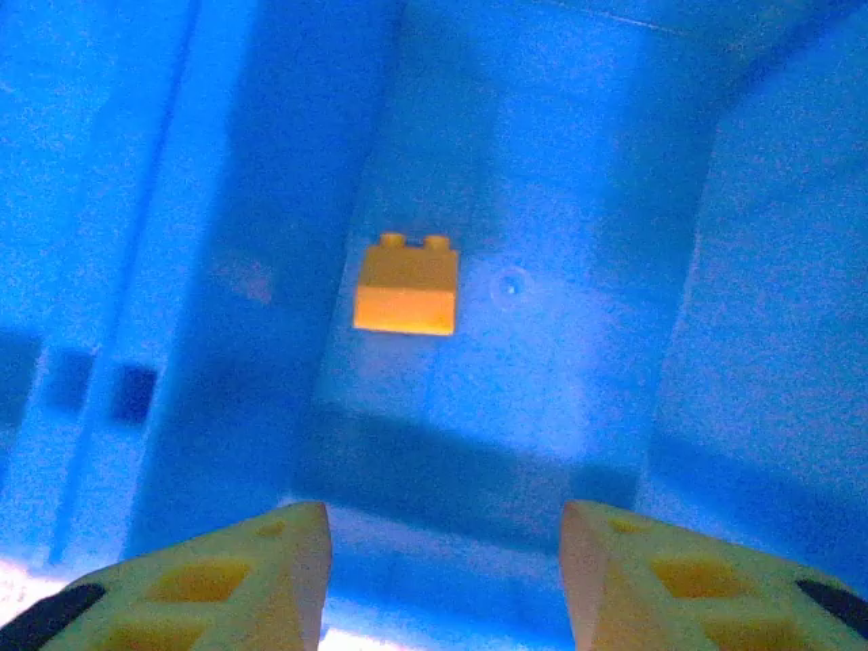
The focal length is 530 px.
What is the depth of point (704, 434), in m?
0.17
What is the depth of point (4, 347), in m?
0.20
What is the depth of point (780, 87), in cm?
17.0
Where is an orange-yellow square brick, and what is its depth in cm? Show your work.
Position in the image: (408, 284)
Endpoints: (360, 281), (456, 286)
Size in the image = sqrt((456 - 360)**2 + (286 - 281)**2) = 96 px
Actual size ~ 3.1 cm
Depth = focal length * actual size / size in the image = 530 * 3.1 / 96 = 17.1 cm
